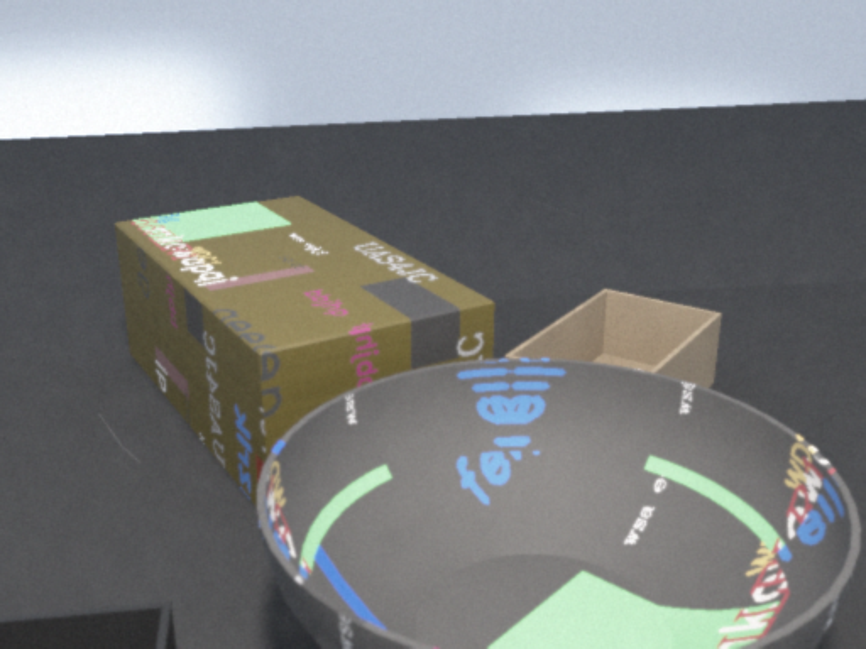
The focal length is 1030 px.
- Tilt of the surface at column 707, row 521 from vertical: 46°
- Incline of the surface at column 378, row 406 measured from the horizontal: 80°
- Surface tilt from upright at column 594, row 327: 0°
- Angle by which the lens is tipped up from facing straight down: 68°
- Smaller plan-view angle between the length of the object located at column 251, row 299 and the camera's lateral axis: 59°
